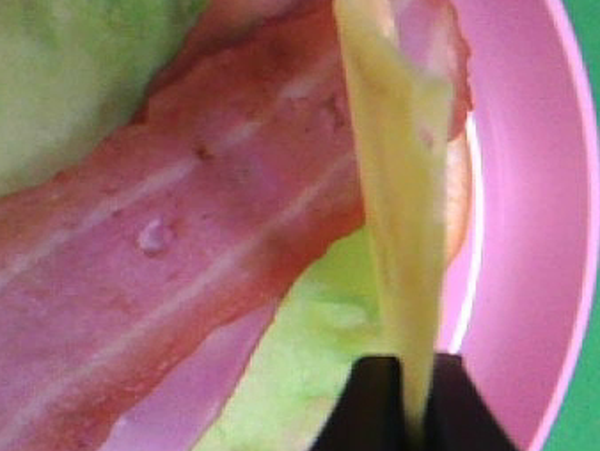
depth of pixel 221,320
Tell me briefly. -> The depth is 6.6 inches.
What's the spatial distance between pixel 221,320 and pixel 13,402? Tell me briefly. -> 1.4 inches or so.
I want to know how far pixel 68,196 is from the camera. Tell me briefly. -> 6.0 inches or so.
i need the depth for pixel 22,206
Tell me briefly. -> It's 6.0 inches away.
